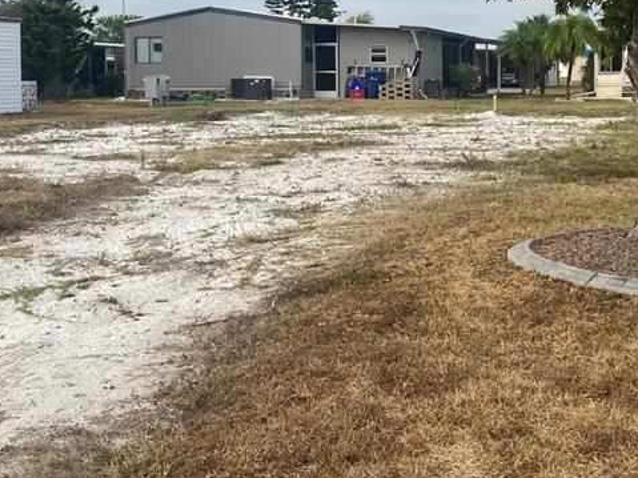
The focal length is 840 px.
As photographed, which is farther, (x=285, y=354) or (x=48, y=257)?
(x=48, y=257)

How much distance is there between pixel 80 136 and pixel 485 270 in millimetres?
12788

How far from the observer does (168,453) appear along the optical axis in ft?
10.7

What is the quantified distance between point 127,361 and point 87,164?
8.45 metres

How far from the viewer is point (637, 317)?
176 inches

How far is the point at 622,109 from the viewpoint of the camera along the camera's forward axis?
23.2 meters

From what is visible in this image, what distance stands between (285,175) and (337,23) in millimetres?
21825

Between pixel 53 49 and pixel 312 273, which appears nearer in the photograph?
pixel 312 273

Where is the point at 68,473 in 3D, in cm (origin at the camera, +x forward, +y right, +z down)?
(316, -88, 82)

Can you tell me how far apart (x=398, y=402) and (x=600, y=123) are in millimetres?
16618

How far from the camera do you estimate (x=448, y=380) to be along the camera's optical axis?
3.79 m

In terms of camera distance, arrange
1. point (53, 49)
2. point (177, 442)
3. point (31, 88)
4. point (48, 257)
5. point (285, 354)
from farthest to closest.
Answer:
point (53, 49) > point (31, 88) > point (48, 257) > point (285, 354) > point (177, 442)

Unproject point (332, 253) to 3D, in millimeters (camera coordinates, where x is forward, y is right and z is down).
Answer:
(6421, 106, 99)

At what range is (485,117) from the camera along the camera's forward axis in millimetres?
20987

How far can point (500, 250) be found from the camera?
6116 mm

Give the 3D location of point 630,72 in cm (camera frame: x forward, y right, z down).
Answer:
(558, 215, -114)

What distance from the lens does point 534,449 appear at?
10.1 ft

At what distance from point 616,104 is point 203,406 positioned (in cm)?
2485

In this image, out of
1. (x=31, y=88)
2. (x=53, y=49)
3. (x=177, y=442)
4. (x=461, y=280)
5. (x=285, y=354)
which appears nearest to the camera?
(x=177, y=442)

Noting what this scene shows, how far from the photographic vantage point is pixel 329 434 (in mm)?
3317

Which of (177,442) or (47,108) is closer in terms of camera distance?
(177,442)

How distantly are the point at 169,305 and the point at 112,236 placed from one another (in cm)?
234

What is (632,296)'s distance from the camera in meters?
4.79
